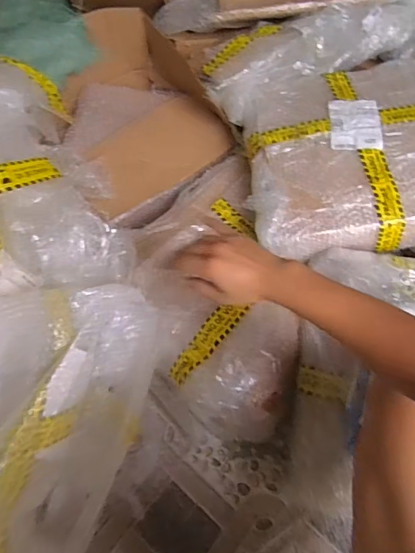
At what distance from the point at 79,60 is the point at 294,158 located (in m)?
0.56

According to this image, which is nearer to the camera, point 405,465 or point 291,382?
point 405,465

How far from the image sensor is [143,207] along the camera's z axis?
90.7 cm

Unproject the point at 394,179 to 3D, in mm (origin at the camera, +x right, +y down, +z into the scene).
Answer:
(336, -173, 754)

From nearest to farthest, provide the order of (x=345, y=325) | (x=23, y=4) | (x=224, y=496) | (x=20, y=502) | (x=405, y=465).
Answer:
(x=345, y=325) < (x=405, y=465) < (x=20, y=502) < (x=224, y=496) < (x=23, y=4)

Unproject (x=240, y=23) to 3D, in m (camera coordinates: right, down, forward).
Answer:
(0.076, -0.601, 0.980)

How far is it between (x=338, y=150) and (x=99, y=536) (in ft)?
2.46

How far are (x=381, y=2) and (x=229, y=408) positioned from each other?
36.87 inches

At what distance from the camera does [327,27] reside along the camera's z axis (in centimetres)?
86.7

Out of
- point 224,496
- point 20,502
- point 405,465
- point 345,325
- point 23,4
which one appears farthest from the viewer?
point 23,4

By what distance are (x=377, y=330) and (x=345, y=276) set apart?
0.34 metres

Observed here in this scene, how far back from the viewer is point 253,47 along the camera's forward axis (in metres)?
0.91

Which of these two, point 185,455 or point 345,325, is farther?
point 185,455

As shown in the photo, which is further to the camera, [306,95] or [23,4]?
[23,4]

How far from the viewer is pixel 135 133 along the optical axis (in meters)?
0.93

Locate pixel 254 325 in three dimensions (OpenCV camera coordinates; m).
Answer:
(0.084, 0.082, 0.783)

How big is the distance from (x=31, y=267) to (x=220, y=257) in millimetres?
387

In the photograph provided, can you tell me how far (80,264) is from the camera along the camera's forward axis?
0.74m

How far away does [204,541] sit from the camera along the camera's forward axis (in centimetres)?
75.7

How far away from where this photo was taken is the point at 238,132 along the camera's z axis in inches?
36.81

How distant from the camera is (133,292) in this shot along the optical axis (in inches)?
28.35

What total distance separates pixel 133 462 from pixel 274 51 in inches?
32.88

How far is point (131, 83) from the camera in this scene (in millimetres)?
1133
